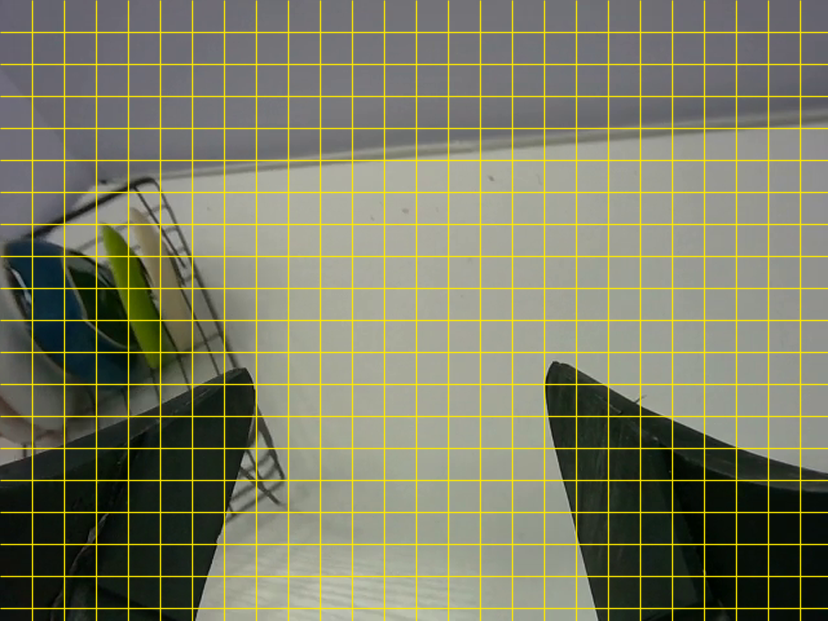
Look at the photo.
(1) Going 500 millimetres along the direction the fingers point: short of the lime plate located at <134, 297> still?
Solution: no
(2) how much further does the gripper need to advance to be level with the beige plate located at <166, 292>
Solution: ~223 millimetres
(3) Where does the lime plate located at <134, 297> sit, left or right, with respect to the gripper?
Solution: left
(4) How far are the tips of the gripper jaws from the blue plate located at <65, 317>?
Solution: ~391 millimetres
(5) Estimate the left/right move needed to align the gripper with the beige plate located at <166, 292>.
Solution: 214 millimetres left
